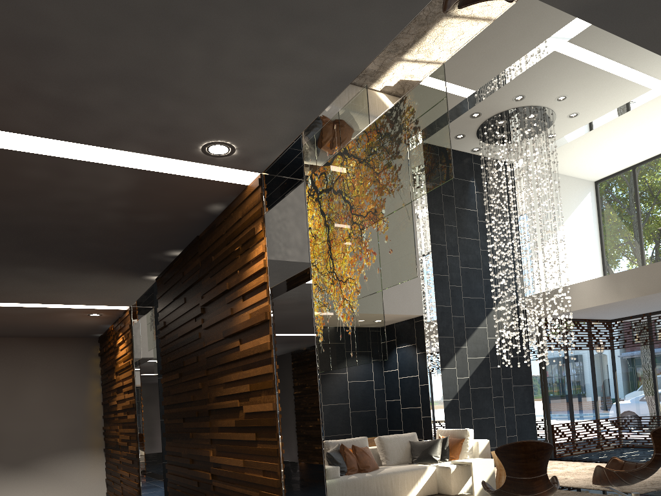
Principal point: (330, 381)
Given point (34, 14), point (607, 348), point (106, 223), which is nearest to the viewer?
point (34, 14)

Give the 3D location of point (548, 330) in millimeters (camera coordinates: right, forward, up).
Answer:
(4420, 11293, 1043)

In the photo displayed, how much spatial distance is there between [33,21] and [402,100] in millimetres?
2806

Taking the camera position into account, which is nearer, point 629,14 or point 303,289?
point 629,14

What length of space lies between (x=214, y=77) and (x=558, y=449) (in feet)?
33.7

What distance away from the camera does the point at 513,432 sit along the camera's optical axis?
34.7 ft

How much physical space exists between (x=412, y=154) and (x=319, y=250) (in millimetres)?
1490

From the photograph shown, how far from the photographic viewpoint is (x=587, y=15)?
7.31ft

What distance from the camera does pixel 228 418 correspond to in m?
4.14

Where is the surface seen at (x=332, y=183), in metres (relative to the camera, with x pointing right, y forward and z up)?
(0.02, 5.11, 1.82)

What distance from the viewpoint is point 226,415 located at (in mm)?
4175

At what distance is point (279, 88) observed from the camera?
8.48ft

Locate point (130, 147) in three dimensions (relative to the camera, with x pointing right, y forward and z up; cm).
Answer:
(-110, 304, 128)

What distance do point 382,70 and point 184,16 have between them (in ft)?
2.91

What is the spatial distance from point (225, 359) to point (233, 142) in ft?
5.11

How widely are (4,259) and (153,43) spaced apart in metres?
3.42

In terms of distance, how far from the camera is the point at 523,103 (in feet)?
29.2

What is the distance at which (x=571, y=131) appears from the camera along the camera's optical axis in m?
9.97

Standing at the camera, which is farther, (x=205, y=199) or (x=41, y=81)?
(x=205, y=199)

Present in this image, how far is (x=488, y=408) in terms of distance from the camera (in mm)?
10306

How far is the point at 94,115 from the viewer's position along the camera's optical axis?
8.86ft

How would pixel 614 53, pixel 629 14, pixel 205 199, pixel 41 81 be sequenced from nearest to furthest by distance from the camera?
1. pixel 629 14
2. pixel 41 81
3. pixel 205 199
4. pixel 614 53

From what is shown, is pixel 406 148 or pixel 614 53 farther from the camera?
pixel 614 53
